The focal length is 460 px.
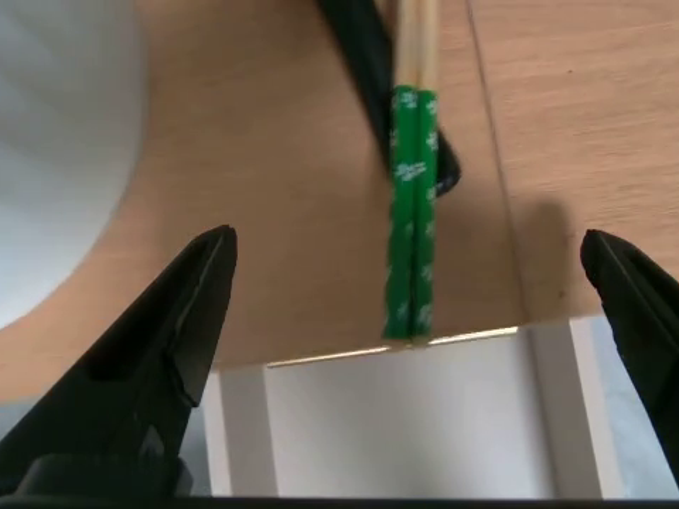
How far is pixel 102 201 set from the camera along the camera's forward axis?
0.163 m

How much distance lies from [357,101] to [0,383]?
5.92 inches

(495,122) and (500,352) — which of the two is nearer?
(495,122)

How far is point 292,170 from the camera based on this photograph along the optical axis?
155mm

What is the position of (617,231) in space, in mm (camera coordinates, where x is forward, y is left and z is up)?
(136, -86, 7)

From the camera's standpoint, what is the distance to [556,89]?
5.67 inches

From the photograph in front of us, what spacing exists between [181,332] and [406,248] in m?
0.076

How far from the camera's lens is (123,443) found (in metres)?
0.073

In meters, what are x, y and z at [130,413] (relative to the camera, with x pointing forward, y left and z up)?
(0.075, 0.032, -0.025)

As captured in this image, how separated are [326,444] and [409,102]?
0.492m

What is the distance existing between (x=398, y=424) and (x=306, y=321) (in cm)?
44.4

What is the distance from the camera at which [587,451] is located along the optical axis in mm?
395

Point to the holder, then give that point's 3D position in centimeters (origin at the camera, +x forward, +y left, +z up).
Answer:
(13, 142), at (14.0, 9.3, 3.2)

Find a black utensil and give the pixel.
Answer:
(369, 78)

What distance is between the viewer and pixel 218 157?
0.522 ft

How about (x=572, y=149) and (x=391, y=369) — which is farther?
(x=391, y=369)

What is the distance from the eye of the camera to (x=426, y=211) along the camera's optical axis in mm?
145

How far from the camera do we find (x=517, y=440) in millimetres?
519

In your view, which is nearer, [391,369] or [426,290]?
[426,290]
